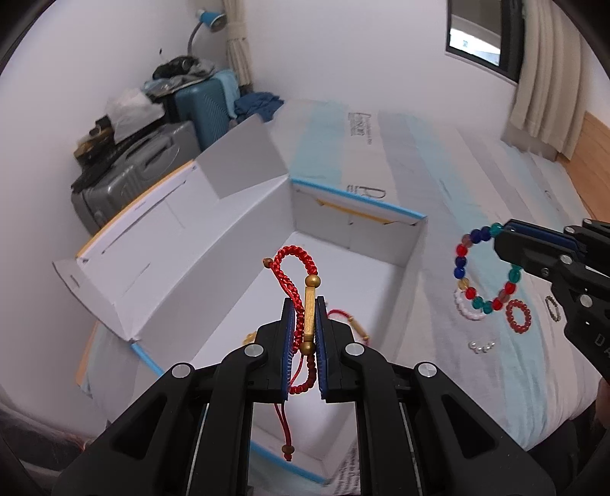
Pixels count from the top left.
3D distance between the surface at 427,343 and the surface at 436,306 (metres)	0.073
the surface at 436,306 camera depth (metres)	0.337
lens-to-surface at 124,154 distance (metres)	0.490
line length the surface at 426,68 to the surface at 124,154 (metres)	1.301
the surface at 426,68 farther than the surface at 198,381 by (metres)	0.697
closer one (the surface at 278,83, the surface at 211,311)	surface at 211,311
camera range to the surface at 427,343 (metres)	0.295
